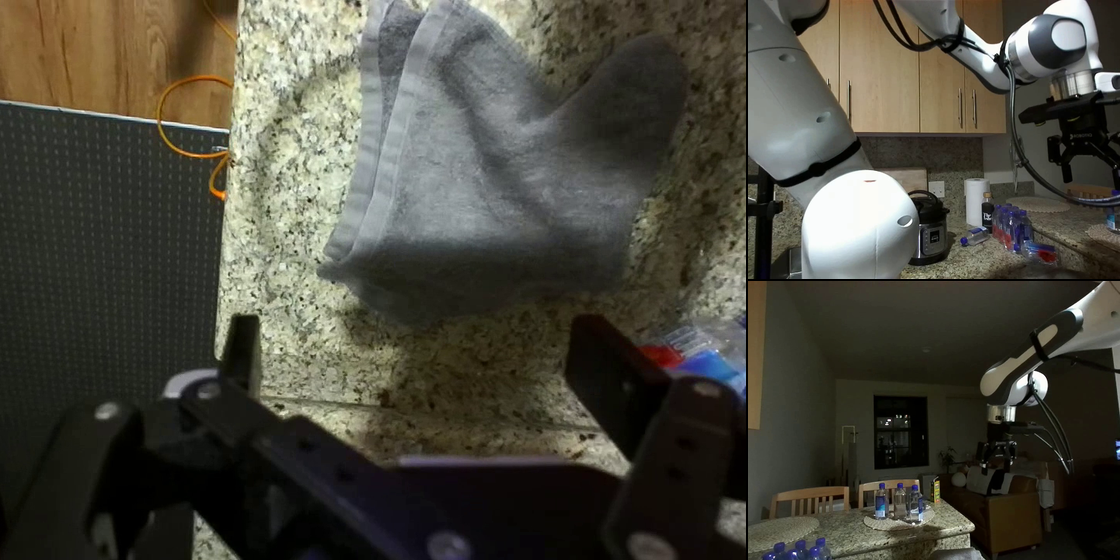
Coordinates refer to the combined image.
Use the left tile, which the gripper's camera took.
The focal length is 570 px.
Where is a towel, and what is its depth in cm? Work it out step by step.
Location: (494, 172)
Edge pixels: (358, 146), (643, 200)
Span in pixels = √((643 − 358)² + (200 − 146)²) = 290 px
True span ≈ 29.7 cm
Depth = focal length × true span ÷ span in pixels = 570 × 29.7 ÷ 290 = 58.4 cm
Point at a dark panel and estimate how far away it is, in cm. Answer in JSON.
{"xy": [68, 248], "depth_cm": 151.0}
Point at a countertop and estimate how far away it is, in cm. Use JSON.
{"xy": [293, 195], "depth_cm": 57.3}
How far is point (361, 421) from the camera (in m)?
0.72
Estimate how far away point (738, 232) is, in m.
0.60
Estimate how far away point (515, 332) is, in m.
0.67
